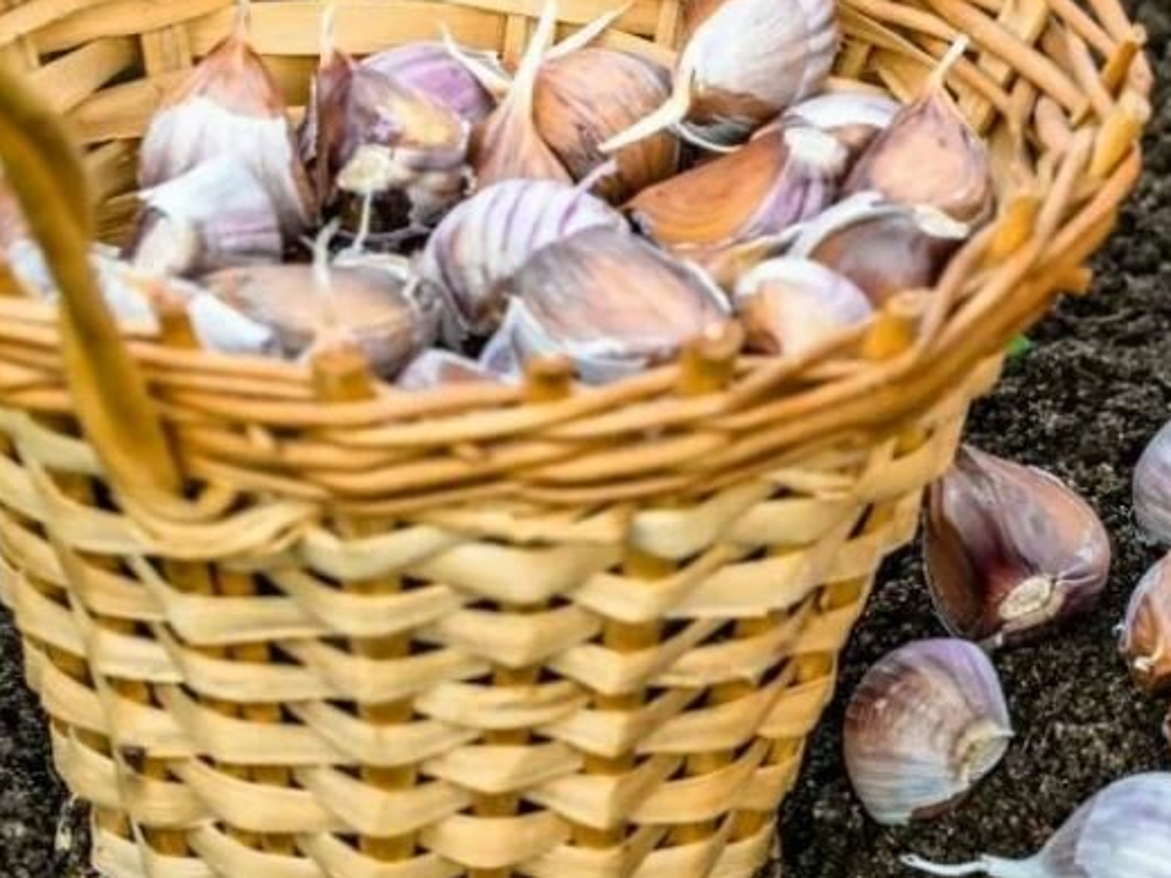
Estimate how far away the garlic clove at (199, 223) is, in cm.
81.3
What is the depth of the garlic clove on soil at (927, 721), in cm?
86.6
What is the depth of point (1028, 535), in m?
0.881
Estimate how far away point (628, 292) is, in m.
0.793
